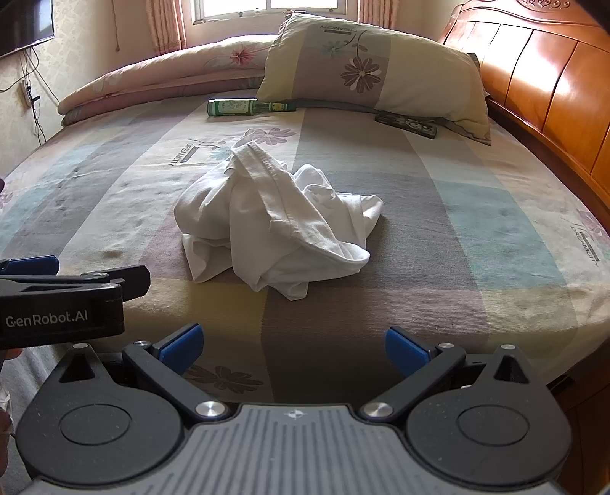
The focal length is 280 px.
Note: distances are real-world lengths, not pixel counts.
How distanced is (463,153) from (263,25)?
2.421m

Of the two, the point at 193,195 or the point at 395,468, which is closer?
the point at 395,468

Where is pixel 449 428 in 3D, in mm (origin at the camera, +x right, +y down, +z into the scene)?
(32, 35, 46)

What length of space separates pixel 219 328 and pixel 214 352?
2.8cm

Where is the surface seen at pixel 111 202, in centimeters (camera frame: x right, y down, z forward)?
(-32.5, -10.6, 42.1)

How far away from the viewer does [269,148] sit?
536 millimetres

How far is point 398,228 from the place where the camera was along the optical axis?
359 mm

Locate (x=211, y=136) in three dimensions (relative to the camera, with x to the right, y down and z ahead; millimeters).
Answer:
(-195, -295, 600)

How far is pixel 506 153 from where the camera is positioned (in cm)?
57.4

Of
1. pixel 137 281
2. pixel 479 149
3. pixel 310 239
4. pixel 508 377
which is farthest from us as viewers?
pixel 479 149

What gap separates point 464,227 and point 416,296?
164mm

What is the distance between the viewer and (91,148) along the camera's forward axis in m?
0.649

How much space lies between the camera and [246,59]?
0.798 meters

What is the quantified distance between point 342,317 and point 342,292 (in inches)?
1.16

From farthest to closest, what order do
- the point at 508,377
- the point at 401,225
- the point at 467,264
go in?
1. the point at 401,225
2. the point at 467,264
3. the point at 508,377

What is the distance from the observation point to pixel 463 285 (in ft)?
0.955

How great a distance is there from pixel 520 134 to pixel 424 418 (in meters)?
1.099

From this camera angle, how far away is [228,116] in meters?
0.694

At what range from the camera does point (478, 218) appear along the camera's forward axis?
14.73 inches

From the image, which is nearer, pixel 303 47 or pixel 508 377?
pixel 508 377

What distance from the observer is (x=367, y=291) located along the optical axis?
0.952 feet

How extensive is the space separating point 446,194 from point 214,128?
1.801 feet

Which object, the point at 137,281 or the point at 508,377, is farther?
the point at 137,281
